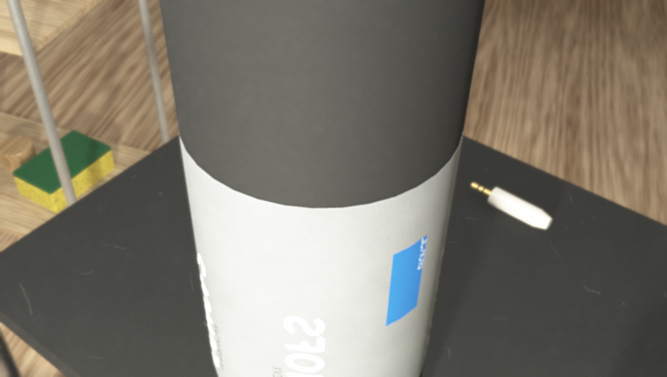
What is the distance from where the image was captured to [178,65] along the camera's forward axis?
0.636 feet

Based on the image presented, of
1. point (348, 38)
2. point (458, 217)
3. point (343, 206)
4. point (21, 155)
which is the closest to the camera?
point (348, 38)

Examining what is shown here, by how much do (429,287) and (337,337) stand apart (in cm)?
3.7

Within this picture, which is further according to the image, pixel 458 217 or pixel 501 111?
pixel 501 111

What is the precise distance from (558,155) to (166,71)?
55.9 cm

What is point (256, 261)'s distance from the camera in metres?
0.220

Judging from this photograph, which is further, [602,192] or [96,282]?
[602,192]

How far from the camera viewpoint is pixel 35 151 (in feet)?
3.068

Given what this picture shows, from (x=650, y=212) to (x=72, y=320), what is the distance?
28.42 inches

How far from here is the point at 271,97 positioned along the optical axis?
0.178m

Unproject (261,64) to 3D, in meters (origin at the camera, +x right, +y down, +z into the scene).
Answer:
(-0.017, -0.029, 0.173)

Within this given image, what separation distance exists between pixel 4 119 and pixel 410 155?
0.909 metres

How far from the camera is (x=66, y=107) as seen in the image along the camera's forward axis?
1.015 metres

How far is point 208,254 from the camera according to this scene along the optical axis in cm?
23.8

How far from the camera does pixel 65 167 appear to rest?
724mm

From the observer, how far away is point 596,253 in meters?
0.403

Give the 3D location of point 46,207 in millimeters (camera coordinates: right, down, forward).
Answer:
(-327, 22, 856)
